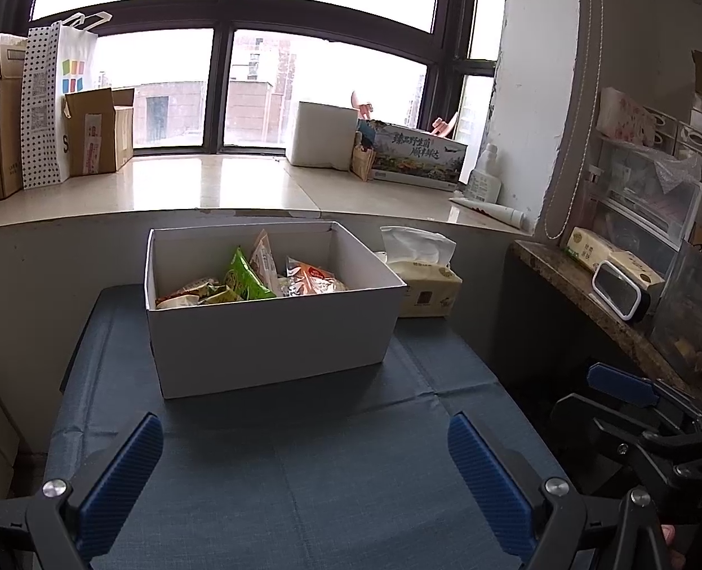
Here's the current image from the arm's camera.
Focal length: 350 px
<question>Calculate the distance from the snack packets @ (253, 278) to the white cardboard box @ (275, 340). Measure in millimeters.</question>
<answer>96 mm</answer>
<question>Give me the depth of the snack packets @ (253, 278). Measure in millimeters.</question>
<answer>410 mm</answer>
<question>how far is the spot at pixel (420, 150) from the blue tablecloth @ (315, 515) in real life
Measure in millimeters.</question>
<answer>885 mm</answer>
